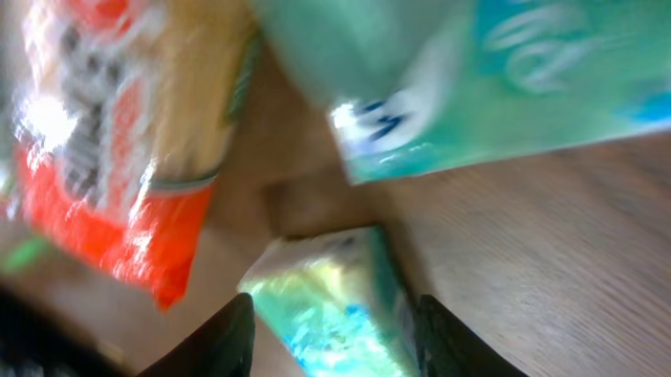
the snack bag located at [129, 66] along-axis offset from the fingertips:
0.016 metres
fingertip-to-snack bag located at [129, 66] lateral offset:
left 0.050 metres
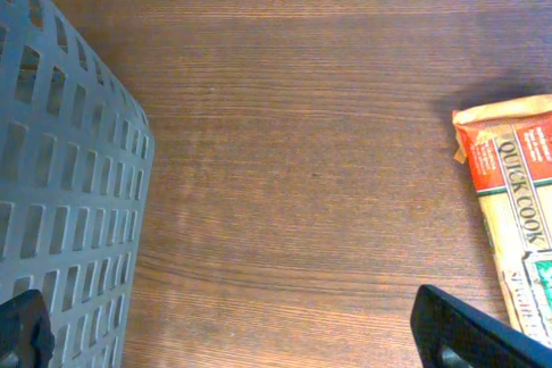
the grey slotted basket located at [16, 200] along-axis offset from the fingertips:
0.079 metres
fingertip-to-grey slotted basket located at [16, 200] lateral offset:
left 0.101 metres
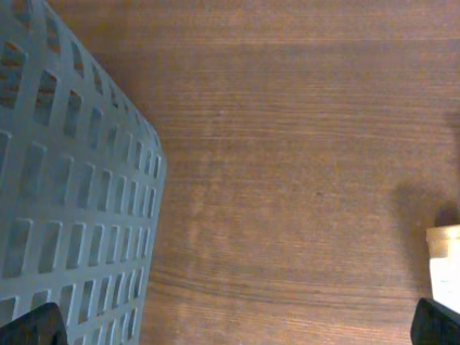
the grey slotted basket located at [36, 233] along-axis offset from the fingertips:
0.077 metres
fingertip-to-grey slotted basket located at [36, 233] lateral offset:
left 0.101 metres
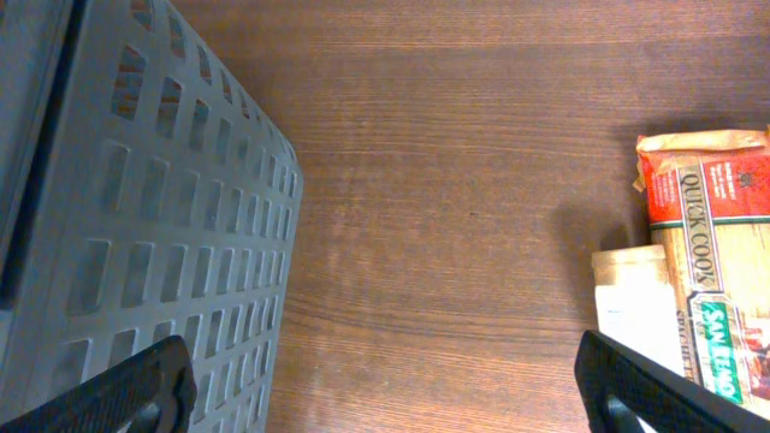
the grey basket located at [150, 248] along-axis offset from the fingertips:
0.076 metres
fingertip-to-grey basket located at [150, 248] lateral offset:
left 0.102 metres
